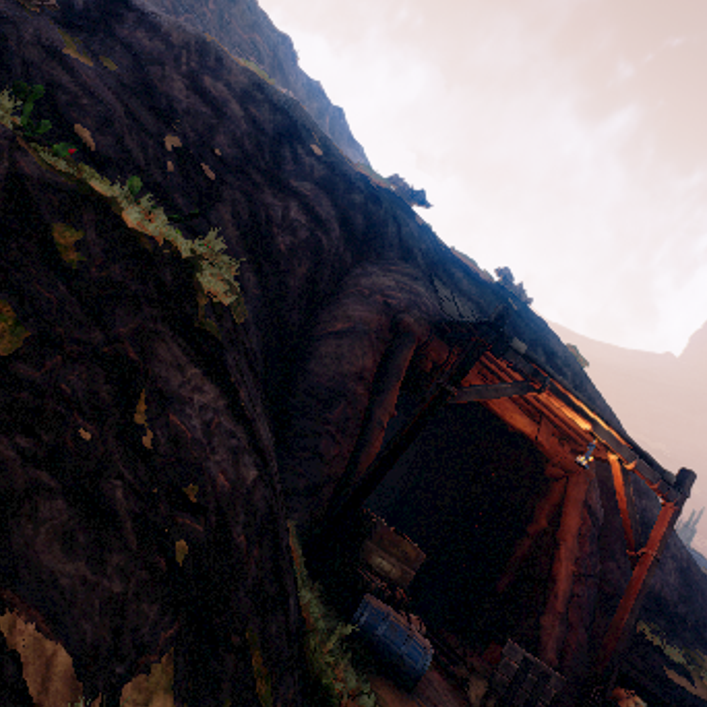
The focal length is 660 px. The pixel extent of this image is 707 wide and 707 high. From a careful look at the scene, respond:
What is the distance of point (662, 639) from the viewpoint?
1351cm

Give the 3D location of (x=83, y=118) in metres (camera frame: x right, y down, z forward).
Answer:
(-3.91, -3.43, 9.27)

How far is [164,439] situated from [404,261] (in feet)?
34.1

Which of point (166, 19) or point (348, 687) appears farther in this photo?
point (166, 19)

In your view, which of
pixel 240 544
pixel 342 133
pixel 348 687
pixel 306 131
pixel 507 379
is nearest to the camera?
pixel 240 544

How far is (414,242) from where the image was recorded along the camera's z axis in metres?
15.1

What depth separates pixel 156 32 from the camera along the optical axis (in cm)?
1353

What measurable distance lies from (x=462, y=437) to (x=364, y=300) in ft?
20.9

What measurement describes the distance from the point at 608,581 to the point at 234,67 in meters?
13.6

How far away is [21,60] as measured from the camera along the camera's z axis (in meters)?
9.18

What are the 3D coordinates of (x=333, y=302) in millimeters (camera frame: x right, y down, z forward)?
(-352, -984, 12007)

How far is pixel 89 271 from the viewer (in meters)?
5.26

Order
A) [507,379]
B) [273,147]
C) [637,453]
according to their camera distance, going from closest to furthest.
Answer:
[637,453], [507,379], [273,147]

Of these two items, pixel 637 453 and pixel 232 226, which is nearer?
pixel 232 226

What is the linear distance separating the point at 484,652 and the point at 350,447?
514 centimetres

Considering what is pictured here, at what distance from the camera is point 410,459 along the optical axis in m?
20.0

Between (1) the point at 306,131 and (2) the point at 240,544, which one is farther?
(1) the point at 306,131

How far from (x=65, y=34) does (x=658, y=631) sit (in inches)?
627

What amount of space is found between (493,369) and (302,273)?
3969 mm

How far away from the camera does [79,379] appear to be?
4.42 m

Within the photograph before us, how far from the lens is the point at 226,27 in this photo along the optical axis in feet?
114

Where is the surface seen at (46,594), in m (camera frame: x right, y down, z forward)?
(-1.48, 1.13, 3.34)

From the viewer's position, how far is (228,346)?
6.45m
